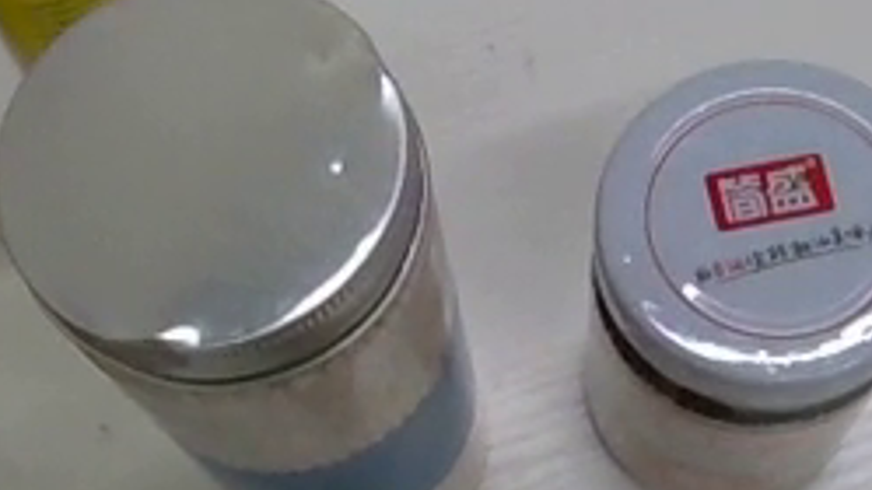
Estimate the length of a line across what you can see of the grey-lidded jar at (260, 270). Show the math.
True size ≈ 5.3 cm
Edges: (52, 313), (436, 234)
Apparent size = √((436 - 52)² + (313 - 234)²) = 392 px
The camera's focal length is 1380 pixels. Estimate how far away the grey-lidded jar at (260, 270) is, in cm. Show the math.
Depth = focal length · true size / apparent size = 1380 · 5.3 / 392 = 18.7 cm
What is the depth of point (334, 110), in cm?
18.4
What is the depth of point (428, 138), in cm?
34.8
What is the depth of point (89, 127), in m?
0.187
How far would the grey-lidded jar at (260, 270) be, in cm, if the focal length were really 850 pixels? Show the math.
Depth = focal length · true size / apparent size = 850 · 5.3 / 392 = 11.5 cm
